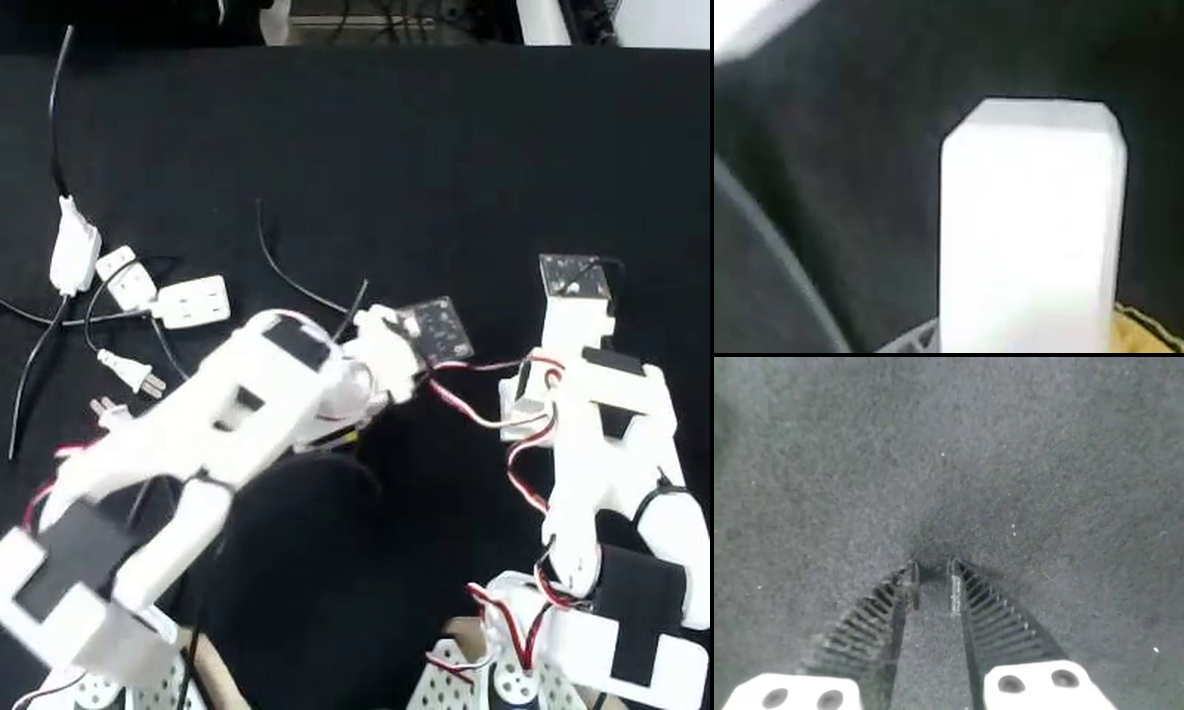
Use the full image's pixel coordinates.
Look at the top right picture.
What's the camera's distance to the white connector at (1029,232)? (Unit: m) 0.096 m.
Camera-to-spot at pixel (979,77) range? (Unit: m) 0.131 m.
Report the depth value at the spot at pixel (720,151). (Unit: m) 0.144 m.
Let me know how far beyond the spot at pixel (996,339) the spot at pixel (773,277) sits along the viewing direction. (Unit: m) 0.047 m.
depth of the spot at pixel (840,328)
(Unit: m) 0.147 m.
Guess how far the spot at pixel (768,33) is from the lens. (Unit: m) 0.132 m.
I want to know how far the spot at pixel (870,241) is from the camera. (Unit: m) 0.142 m.
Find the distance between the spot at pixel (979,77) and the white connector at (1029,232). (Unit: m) 0.042 m.
